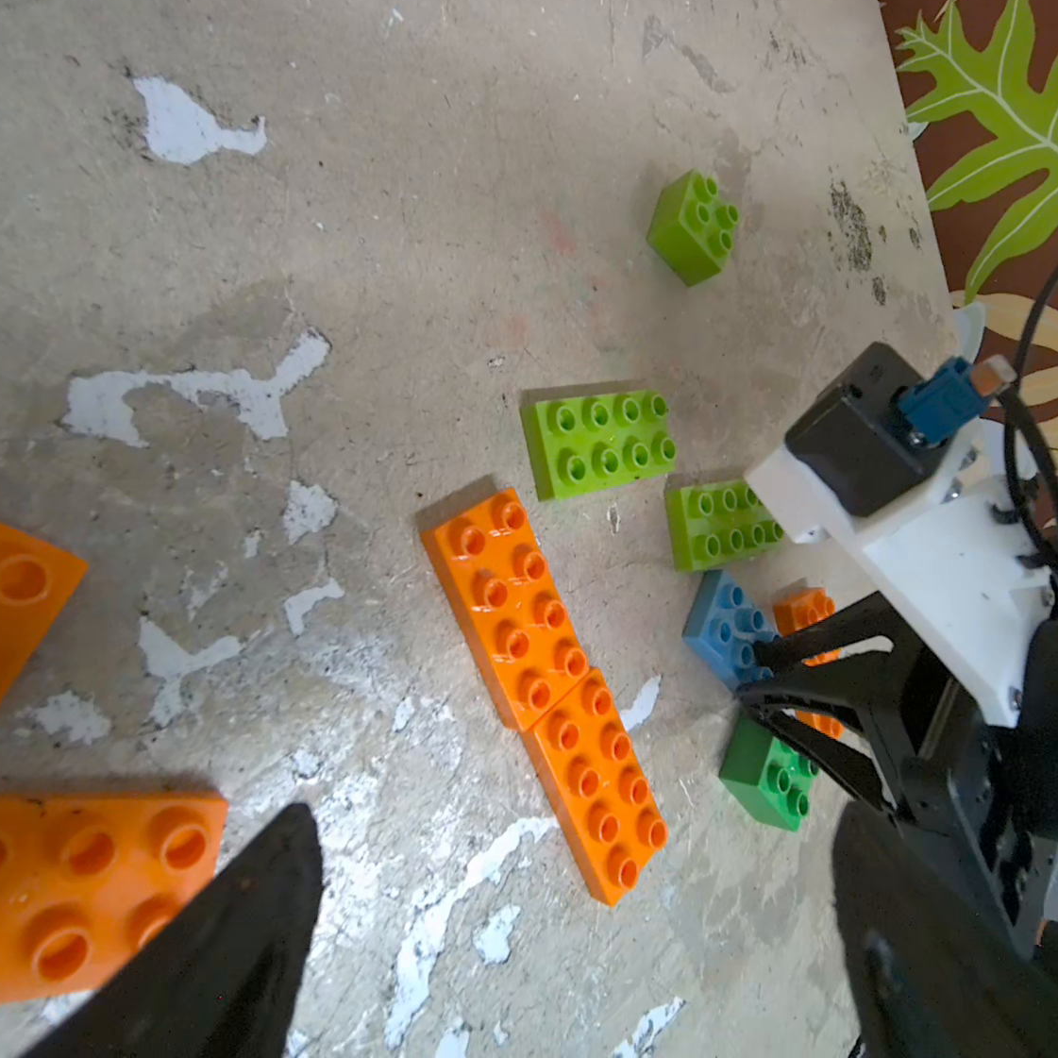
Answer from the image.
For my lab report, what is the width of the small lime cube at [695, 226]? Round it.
Something like 4 centimetres.

